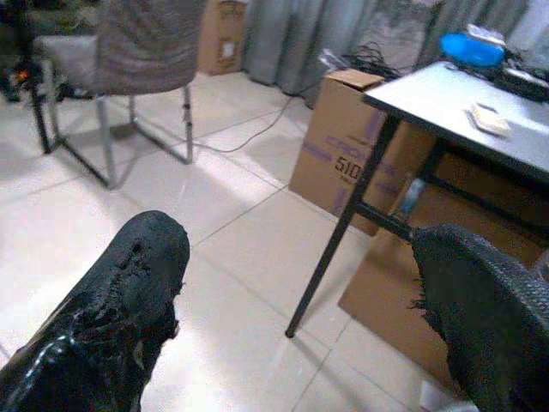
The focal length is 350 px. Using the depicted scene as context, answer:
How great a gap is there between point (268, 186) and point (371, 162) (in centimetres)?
88.4

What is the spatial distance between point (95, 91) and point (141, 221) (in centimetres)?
119.9

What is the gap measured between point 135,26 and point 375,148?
0.790 m

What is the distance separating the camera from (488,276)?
0.234 ft

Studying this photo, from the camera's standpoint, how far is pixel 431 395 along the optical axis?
0.944 meters

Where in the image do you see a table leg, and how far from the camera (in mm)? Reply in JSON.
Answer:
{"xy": [331, 248], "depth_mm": 811}

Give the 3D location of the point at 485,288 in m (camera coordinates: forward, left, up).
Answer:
(0.072, -0.044, -0.018)

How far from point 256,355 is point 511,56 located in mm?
1208

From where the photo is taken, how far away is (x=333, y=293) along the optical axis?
45.40 inches

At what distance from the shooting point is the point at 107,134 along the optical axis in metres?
1.205

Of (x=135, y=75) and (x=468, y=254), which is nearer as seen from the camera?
(x=468, y=254)

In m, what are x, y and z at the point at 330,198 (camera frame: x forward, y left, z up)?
(1.484, -0.240, 0.013)

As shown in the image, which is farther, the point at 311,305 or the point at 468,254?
the point at 311,305

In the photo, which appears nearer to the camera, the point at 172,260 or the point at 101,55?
the point at 172,260

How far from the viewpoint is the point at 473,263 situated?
0.243ft

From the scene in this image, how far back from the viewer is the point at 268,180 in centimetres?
160.8

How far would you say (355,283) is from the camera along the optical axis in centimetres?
104.3

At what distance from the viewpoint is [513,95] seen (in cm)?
92.1
